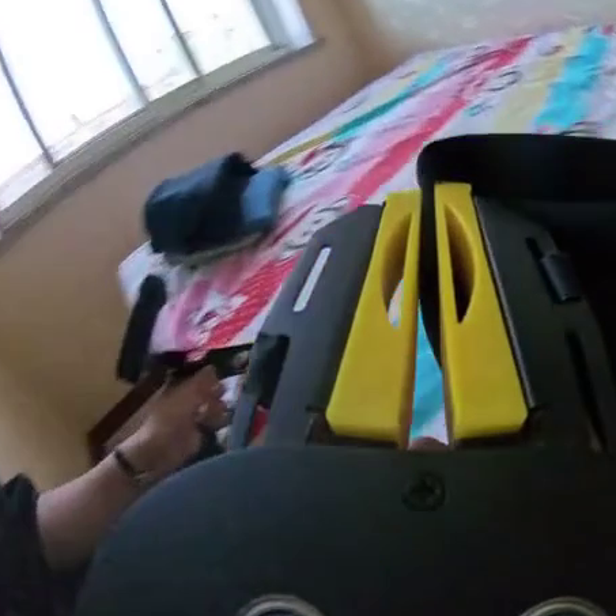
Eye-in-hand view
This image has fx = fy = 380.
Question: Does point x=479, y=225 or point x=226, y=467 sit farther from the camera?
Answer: Point x=479, y=225, by depth.

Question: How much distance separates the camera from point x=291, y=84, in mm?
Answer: 1686 mm, roughly.

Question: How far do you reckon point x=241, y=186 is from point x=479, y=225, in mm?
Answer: Roughly 840 mm.

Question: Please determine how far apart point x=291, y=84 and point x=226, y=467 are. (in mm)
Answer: Around 1965 mm, point to point.

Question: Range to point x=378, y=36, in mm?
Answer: About 1646 mm from the camera.

